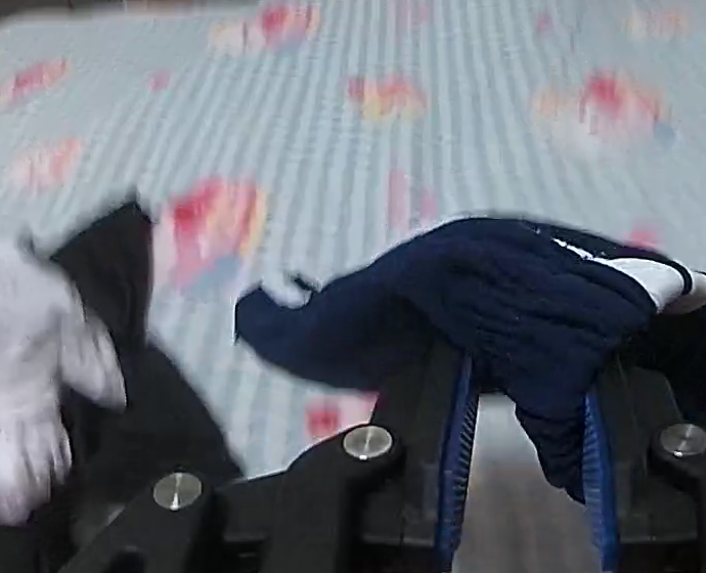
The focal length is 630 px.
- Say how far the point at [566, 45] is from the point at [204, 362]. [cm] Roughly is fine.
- About 73 cm.
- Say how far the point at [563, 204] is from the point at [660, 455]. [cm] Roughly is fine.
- About 58 cm.
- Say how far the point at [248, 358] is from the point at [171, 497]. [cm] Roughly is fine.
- About 45 cm.
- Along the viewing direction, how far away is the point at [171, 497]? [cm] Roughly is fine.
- About 8 cm.
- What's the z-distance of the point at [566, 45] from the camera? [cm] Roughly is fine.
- About 89 cm.
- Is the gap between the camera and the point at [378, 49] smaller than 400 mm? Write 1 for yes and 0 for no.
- 0
